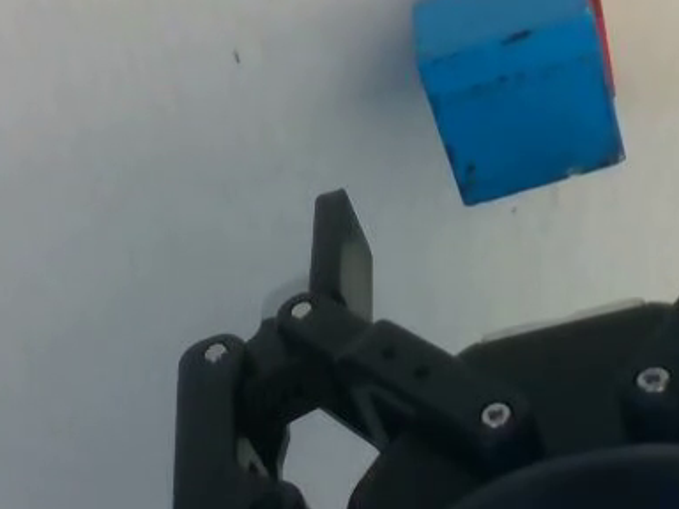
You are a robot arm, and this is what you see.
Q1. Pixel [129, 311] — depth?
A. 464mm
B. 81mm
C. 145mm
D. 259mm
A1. A

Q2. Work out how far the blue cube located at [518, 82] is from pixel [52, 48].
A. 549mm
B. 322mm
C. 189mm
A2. C

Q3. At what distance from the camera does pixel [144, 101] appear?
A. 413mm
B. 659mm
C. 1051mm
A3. A

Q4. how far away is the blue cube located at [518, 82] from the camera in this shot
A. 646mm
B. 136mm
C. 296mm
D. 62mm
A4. C

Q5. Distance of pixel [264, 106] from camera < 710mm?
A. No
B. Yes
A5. B

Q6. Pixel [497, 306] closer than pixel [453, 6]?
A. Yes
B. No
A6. B

